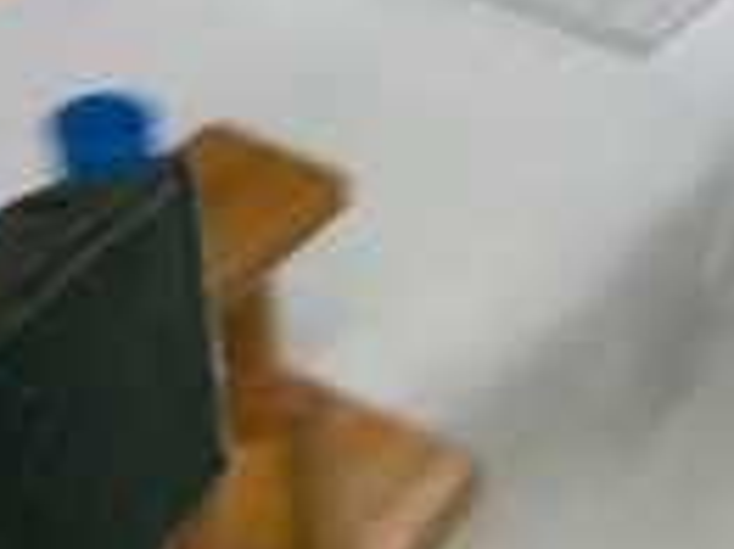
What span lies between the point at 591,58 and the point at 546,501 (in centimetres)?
20.0

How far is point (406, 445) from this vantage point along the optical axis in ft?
0.965

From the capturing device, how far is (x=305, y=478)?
242 millimetres

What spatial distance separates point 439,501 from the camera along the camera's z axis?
282 mm

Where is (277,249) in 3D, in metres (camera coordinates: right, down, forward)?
(-0.016, -0.005, 0.247)

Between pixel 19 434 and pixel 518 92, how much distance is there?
368 millimetres

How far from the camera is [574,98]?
0.423 m

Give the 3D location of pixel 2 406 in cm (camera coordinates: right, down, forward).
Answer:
(-1.9, 0.7, 7.4)

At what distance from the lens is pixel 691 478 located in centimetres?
29.8

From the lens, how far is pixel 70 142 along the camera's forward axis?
0.687 ft

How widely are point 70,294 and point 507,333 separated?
0.878 feet

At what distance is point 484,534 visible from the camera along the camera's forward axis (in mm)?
292

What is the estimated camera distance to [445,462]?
0.290m

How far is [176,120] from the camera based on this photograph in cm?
42.1

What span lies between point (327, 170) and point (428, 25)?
0.219m

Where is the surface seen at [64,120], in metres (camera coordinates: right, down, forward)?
(-0.047, -0.025, 0.211)
